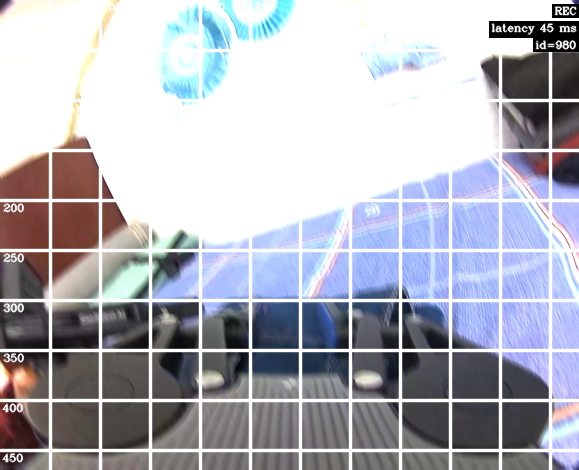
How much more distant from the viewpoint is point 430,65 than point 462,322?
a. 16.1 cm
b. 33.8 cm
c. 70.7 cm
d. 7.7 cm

a

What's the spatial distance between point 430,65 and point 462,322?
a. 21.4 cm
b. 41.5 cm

b

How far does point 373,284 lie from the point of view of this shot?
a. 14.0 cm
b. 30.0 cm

b

